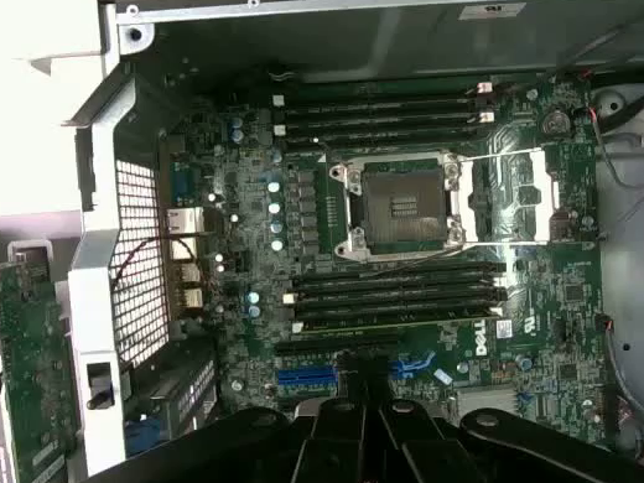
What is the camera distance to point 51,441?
330 millimetres

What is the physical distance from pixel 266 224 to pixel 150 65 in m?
0.145

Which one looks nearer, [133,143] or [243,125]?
[133,143]

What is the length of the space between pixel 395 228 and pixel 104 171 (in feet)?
0.656

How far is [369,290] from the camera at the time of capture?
35.1 cm

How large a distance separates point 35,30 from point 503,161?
0.944 feet

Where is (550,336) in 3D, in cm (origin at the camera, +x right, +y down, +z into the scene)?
(16.8, 6.9, 35.3)

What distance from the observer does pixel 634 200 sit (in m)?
0.361

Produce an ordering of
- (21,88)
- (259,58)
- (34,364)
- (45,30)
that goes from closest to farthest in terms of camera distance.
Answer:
(45,30)
(259,58)
(34,364)
(21,88)

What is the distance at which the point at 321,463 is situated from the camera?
84 mm

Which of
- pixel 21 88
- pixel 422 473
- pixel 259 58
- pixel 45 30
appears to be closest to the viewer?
pixel 422 473

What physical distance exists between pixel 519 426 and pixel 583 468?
0.056ft

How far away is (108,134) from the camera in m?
0.216

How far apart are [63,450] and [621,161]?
45.4 centimetres

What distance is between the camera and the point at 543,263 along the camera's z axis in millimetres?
350

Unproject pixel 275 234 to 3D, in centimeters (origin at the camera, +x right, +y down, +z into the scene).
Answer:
(-3.3, -0.5, 35.1)

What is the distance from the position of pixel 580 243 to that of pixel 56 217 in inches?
15.30

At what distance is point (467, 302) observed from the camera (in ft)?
1.147

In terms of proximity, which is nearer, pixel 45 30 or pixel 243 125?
pixel 45 30

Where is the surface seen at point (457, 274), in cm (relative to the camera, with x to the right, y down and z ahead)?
(9.8, 2.4, 34.9)

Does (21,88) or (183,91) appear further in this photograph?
(21,88)

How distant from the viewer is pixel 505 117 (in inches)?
13.56

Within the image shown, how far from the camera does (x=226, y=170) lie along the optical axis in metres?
0.349
